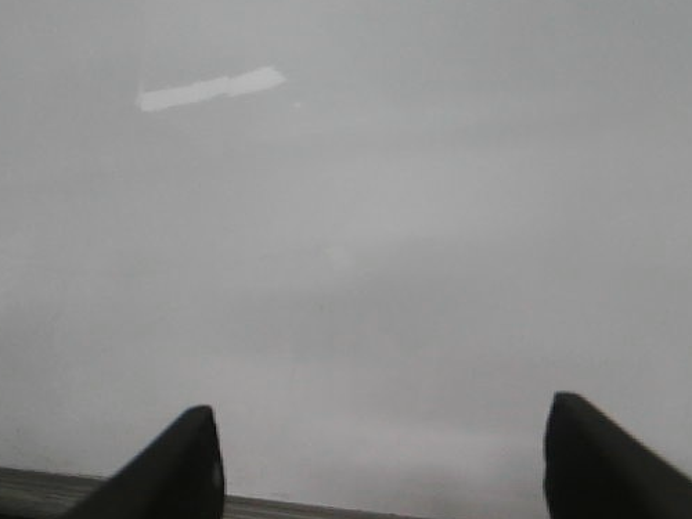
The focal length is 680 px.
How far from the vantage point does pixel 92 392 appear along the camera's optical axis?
293 mm

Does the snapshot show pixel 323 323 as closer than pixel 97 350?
Yes

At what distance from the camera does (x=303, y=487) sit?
0.841 ft

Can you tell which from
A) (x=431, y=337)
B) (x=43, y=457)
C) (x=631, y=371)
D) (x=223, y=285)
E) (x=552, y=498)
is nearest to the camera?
(x=552, y=498)

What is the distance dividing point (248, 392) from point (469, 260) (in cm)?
10.2

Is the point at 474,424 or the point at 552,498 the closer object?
the point at 552,498

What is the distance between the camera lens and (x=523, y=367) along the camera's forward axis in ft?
0.739

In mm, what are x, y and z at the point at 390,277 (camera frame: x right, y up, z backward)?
(16, -6, -242)

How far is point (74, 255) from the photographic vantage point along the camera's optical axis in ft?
0.975

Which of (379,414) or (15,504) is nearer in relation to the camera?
(379,414)

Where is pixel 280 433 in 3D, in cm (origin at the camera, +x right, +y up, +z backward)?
(-2.5, -6.7, -26.0)

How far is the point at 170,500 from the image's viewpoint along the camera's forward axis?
0.294 feet

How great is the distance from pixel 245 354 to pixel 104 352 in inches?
2.63

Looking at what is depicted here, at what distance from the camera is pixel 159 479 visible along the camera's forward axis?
0.088 metres

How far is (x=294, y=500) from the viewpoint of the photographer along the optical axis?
25.8 cm

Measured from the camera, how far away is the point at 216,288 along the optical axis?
270mm

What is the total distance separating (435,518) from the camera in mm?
236

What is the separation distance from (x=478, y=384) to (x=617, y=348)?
0.156 feet

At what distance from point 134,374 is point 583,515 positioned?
0.740ft

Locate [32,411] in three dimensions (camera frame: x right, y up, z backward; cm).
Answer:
(-13.6, -6.6, -30.4)

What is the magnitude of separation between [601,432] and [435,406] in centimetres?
14.5

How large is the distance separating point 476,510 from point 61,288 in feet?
0.639

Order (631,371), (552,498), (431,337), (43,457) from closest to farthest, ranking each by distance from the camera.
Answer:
1. (552,498)
2. (631,371)
3. (431,337)
4. (43,457)
